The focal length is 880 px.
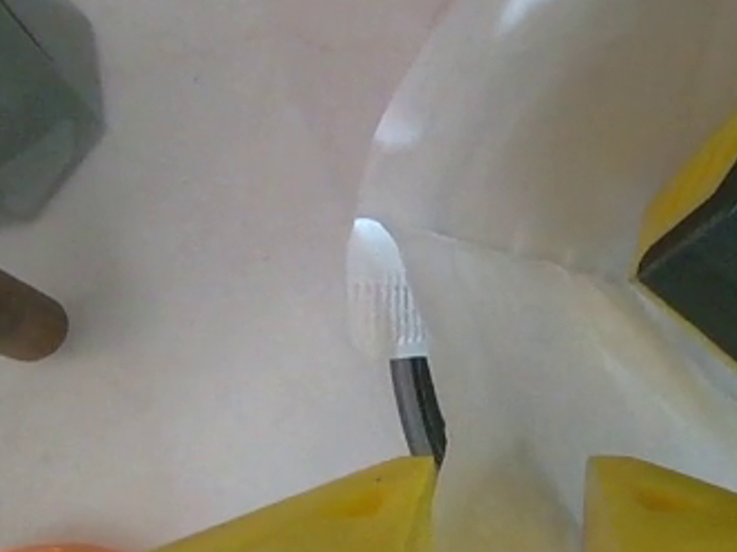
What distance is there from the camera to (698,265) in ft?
0.325

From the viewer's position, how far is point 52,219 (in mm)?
294

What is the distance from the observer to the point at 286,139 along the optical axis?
294 mm

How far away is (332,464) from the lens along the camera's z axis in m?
0.285

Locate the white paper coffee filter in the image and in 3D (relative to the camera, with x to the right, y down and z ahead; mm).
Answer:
(608, 132), at (36, -21, 126)

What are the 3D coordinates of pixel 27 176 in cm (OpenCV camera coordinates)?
(-9.9, -3.0, 27.1)

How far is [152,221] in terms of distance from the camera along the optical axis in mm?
293

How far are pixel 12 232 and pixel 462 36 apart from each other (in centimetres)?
22.2

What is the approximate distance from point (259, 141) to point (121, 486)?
11.4 centimetres

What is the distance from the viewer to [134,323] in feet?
0.954

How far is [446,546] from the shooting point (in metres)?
0.097

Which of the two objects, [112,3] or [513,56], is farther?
[112,3]

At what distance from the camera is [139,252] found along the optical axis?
29.3cm

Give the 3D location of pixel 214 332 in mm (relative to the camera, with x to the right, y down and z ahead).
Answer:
(-47, 17, 290)

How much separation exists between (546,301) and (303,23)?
0.198 m

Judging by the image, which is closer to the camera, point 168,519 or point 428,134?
point 428,134

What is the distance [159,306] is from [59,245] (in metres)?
0.037

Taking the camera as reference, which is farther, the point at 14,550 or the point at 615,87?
the point at 14,550
